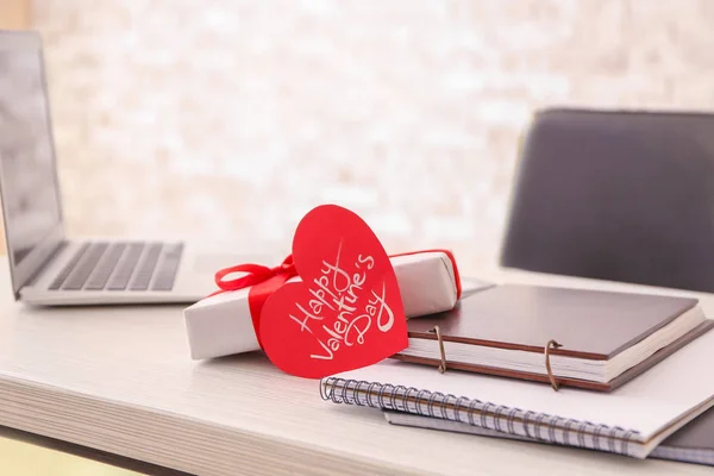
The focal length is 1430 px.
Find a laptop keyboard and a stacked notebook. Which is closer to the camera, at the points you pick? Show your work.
Laptop keyboard: at (120, 267), depth ≈ 134.1 cm
Stacked notebook: at (559, 320), depth ≈ 96.7 cm
Compare the depths: 96.7 < 134.1
Answer: stacked notebook
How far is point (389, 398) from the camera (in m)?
0.889
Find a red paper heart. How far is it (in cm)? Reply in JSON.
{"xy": [334, 300], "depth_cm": 96.9}
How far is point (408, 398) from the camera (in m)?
0.881
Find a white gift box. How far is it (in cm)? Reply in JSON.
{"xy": [236, 320], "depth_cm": 100.6}
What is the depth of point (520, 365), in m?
0.899
